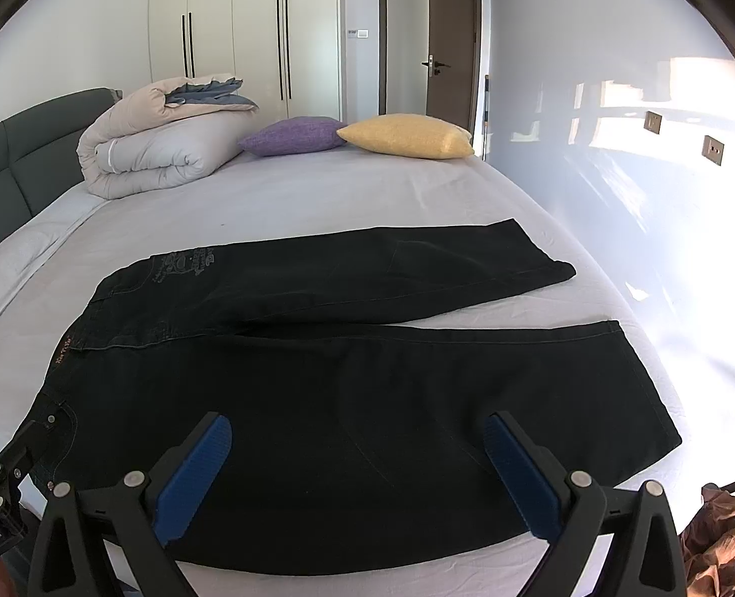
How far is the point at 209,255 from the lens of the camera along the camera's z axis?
15.43 inches

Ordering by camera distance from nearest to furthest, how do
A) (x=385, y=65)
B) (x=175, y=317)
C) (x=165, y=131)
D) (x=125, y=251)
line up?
(x=175, y=317), (x=125, y=251), (x=165, y=131), (x=385, y=65)

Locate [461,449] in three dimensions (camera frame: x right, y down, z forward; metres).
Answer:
(0.058, 0.091, 0.166)

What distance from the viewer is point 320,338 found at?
0.250 metres

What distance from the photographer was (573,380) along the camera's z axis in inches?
7.86

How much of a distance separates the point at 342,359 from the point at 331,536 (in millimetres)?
127

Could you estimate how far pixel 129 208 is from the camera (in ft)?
2.588

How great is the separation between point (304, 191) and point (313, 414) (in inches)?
22.96

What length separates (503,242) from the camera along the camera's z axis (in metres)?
0.378

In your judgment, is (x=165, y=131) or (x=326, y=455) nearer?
(x=326, y=455)

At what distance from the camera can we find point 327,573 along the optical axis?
0.112m

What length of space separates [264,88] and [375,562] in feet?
8.678

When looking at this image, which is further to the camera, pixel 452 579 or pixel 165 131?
pixel 165 131

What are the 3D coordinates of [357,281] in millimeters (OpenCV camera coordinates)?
(-10, -17, 307)

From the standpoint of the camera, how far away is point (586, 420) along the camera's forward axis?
0.556 feet

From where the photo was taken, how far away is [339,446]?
171mm

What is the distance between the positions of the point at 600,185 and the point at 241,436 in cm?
174.2

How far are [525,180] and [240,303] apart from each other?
2.340 meters

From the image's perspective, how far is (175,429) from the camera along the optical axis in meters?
0.181

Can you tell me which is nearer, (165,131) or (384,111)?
(165,131)

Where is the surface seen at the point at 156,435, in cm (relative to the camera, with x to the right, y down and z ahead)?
(-15.9, 10.0, 17.5)

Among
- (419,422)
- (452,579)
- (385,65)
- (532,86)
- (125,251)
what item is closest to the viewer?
(452,579)

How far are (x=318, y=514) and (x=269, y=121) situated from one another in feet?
8.498
